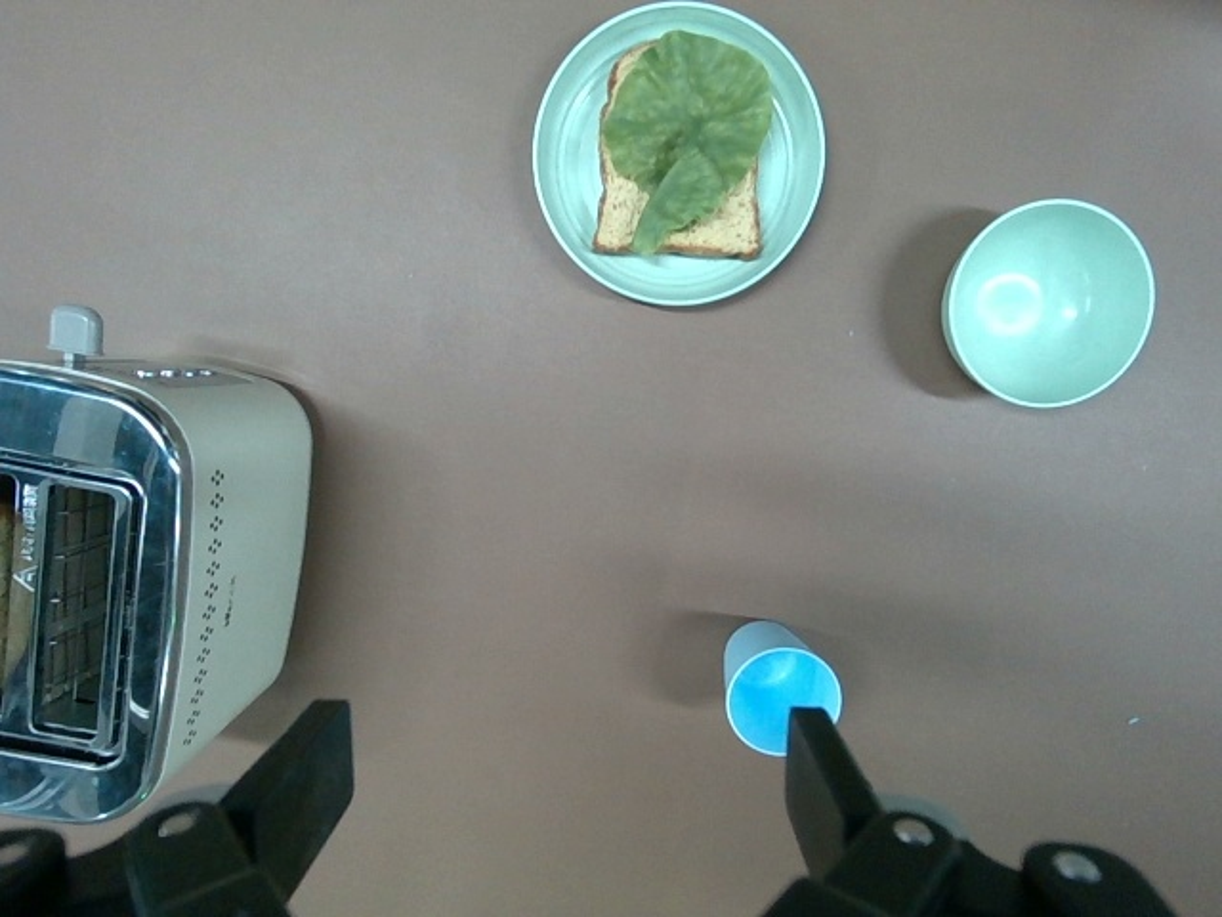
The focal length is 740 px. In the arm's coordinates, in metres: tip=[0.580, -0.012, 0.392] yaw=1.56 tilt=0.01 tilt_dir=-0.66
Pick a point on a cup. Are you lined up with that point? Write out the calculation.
Cup: pixel (774, 673)
Spot straight below the gripper: (608, 497)
Offset right in the picture ≈ 0.123 m
Offset up in the picture ≈ -0.136 m
Picture right, in the arm's axes = (cos(yaw), sin(yaw)) = (cos(1.56), sin(1.56)) = (0.011, 1.000)
Picture up, in the arm's axes = (-sin(yaw), cos(yaw)) = (-1.000, 0.011)
Move = offset right × picture right + offset up × picture up = 0.123 × (0.011, 1.000) + (-0.136) × (-1.000, 0.011) = (0.137, 0.122) m
Goal = tip + move = (0.580, -0.012) + (0.137, 0.122) = (0.717, 0.110) m
Length of the move = √(0.137² + 0.122²) = 0.183 m
Lined up (within 0.02 m)? 0.183 ≥ 0.02, so no
